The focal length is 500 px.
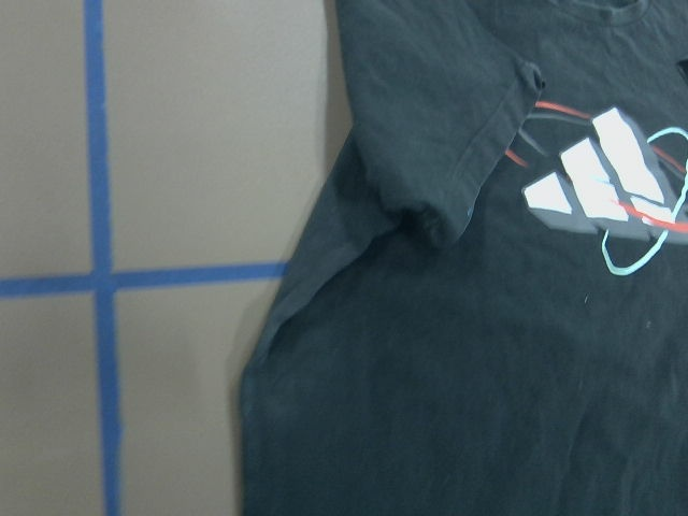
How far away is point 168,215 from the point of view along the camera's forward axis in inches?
10.69

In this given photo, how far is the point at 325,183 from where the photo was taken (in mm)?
306

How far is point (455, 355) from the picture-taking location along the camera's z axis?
0.985ft

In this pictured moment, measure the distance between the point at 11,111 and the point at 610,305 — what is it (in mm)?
385

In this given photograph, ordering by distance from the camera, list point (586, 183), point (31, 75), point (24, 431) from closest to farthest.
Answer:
point (24, 431) < point (31, 75) < point (586, 183)

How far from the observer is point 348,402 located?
27.5 centimetres

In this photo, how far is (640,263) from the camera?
0.367 meters

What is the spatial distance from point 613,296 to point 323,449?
0.758ft

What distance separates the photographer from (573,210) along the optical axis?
1.180 feet

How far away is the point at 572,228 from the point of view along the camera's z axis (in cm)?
35.4

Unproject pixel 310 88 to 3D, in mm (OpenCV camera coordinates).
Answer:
(-22, -110, 321)

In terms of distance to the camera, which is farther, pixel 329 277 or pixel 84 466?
pixel 329 277

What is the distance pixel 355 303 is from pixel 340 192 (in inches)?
2.69

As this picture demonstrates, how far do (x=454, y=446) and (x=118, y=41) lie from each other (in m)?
0.302

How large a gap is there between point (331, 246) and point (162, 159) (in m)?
0.106

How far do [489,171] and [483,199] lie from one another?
2.2cm

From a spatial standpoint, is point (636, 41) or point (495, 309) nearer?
point (495, 309)

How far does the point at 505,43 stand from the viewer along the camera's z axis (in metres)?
0.386

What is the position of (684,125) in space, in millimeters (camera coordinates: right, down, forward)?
(293, -117, 429)

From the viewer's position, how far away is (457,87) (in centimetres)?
35.4

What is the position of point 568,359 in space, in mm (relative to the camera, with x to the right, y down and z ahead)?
(145, 64, 325)

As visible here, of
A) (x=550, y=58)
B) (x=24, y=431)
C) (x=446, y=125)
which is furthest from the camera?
(x=550, y=58)

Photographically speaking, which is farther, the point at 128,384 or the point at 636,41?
the point at 636,41
